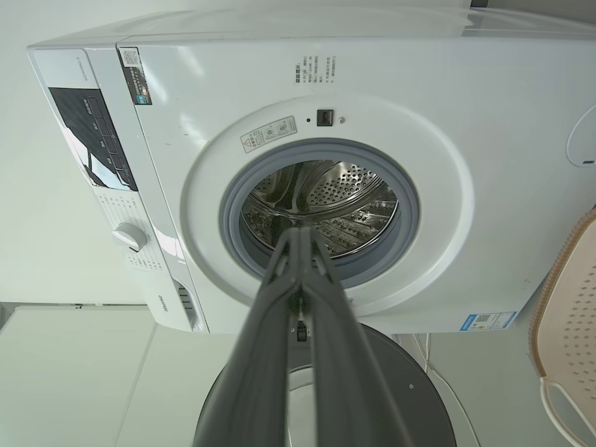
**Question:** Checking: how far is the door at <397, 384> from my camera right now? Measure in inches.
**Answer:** 22.6

